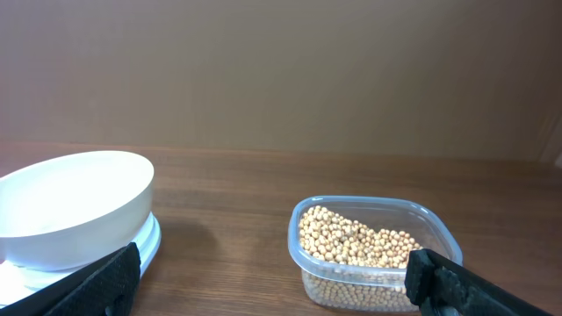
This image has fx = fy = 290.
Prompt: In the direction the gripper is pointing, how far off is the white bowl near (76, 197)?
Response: approx. 23.5 centimeters

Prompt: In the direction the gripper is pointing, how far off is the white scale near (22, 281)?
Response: approx. 12.6 centimeters

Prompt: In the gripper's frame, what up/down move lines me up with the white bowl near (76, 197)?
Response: down 12.7 centimeters

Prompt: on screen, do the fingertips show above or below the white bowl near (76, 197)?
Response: below

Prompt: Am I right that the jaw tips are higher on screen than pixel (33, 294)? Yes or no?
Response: yes

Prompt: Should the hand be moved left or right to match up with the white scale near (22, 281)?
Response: left

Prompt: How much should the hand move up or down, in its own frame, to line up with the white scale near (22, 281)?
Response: down 15.2 centimeters

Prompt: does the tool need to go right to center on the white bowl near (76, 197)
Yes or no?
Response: no

